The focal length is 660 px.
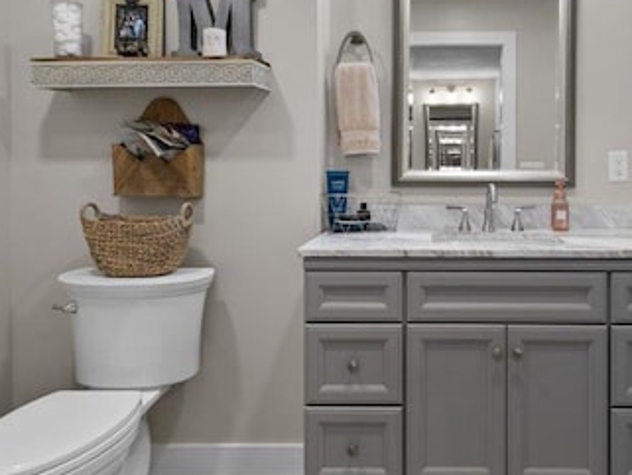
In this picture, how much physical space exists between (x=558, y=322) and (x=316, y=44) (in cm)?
128

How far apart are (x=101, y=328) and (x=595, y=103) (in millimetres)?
1906

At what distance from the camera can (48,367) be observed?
268 centimetres

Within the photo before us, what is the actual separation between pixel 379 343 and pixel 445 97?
1014mm

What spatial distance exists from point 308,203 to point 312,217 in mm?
53

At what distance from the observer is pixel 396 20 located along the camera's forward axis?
8.11ft

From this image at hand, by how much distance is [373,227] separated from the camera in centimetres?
248

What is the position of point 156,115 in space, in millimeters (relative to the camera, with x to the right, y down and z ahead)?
(-557, -447, 2478)

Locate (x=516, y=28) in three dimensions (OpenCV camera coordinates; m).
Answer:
(0.76, -0.80, 2.38)

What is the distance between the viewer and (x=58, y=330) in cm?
267

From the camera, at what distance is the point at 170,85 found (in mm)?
2297

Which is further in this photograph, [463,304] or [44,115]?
[44,115]

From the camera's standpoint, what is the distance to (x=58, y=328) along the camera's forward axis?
2668 millimetres

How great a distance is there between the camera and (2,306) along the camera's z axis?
2.64m

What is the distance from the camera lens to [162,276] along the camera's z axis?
7.58 ft

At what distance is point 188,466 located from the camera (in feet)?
8.54

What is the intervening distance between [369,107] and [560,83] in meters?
0.74

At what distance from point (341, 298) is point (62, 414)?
821mm

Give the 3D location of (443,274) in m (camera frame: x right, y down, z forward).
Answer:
(0.39, 0.11, 1.97)

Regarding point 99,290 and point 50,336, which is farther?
point 50,336
